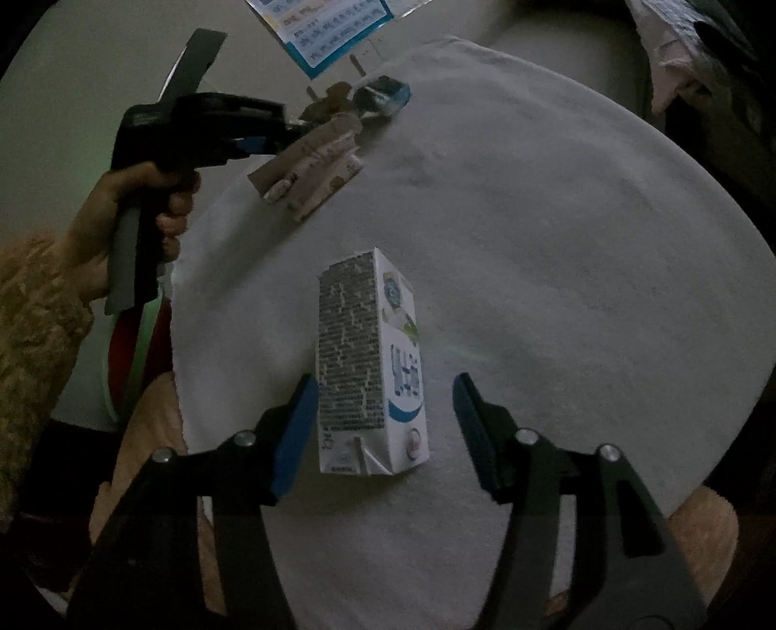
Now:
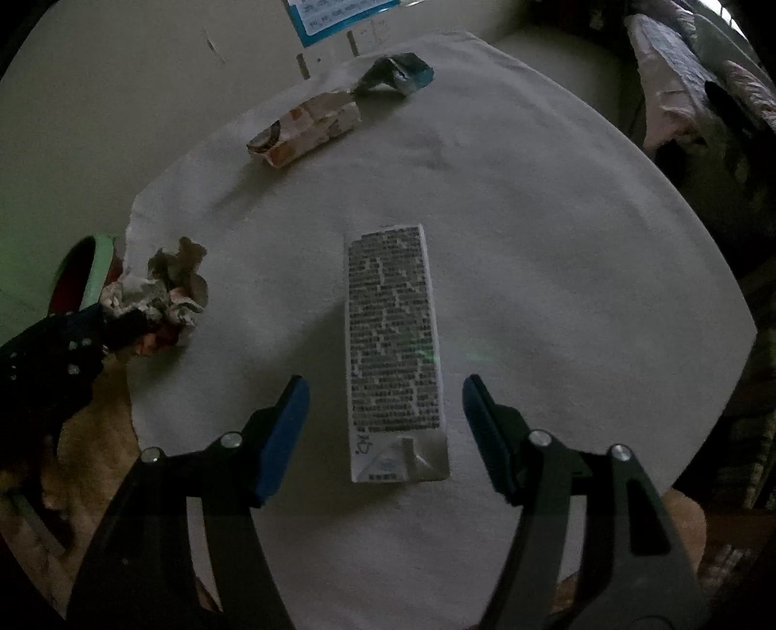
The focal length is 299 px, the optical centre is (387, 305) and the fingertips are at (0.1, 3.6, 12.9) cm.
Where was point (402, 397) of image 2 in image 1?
[354, 401]
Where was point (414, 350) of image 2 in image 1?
[365, 361]
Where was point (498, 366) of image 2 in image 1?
[475, 371]
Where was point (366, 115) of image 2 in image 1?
[358, 144]
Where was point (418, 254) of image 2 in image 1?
[370, 276]
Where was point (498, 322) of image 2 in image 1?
[477, 328]
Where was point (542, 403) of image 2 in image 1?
[525, 406]
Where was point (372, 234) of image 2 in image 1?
[337, 264]
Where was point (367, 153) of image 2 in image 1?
[358, 182]
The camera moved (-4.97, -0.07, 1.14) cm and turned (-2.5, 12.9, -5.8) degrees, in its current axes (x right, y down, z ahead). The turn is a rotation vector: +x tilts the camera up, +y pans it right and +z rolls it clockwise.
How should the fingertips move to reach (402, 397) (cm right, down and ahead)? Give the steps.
In image 1: (354, 401)
Lens distortion: small
With the camera's turn undone = (354, 401) rotated by (2.5, -12.9, 5.8) degrees = (274, 384)
Shift in x = 274 - 402 = -128 px
Pixels from centre = 274 - 387 = -113 px
Depth = (focal length * move right - pixels from centre * move ahead) / shift = (299 * (-4.97) - (-113) * 1.14) / (-128) = (-1486.03 - (-128.82)) / (-128) = -1357.21 / (-128) = 10.6 cm
Right of the camera = (x - centre x) * depth / focal length = (402 - 387) * 10.6 / 299 = 0.5 cm
Down from the camera = (y - centre y) * depth / focal length = (397 - 305) * 10.6 / 299 = 3.3 cm
Offset = (right, down, depth) - fingertips = (0.5, 3.3, 10.6) - (0.1, 3.6, 12.9) = (0.4, -0.3, -2.3) cm
Between the fingers? yes
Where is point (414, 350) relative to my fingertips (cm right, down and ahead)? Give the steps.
In image 1: (365, 361)
Lens distortion: small
With the camera's turn undone = (365, 361) rotated by (2.5, -12.9, 5.8) degrees = (290, 344)
Shift in x = 290 - 414 = -124 px
Pixels from centre = 290 - 387 = -97 px
Depth = (focal length * move right - pixels from centre * move ahead) / shift = (299 * (-4.97) - (-97) * 1.14) / (-124) = (-1486.03 - (-110.58)) / (-124) = -1375.45 / (-124) = 11.1 cm
Right of the camera = (x - centre x) * depth / focal length = (414 - 387) * 11.1 / 299 = 1.0 cm
Down from the camera = (y - centre y) * depth / focal length = (350 - 305) * 11.1 / 299 = 1.7 cm
Offset = (right, down, depth) - fingertips = (1.0, 1.7, 11.1) - (0.1, 3.6, 12.9) = (0.9, -1.9, -1.8) cm
Between the fingers? no
